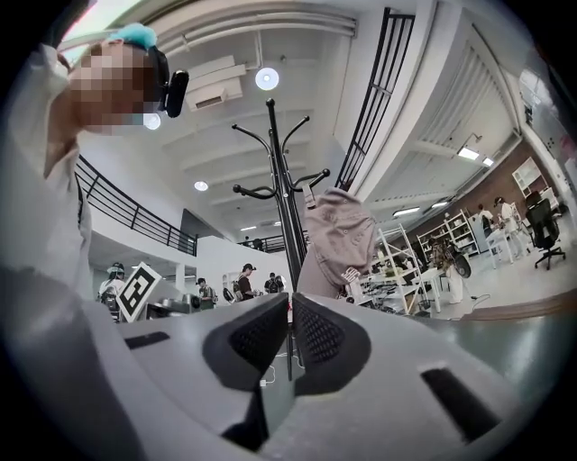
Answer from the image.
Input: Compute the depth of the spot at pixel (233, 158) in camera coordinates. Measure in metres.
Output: Roughly 4.4 m
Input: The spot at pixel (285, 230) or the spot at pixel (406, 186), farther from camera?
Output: The spot at pixel (406, 186)
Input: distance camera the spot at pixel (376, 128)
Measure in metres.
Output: Roughly 1.9 m
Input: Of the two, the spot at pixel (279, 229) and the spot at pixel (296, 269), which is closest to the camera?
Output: The spot at pixel (296, 269)
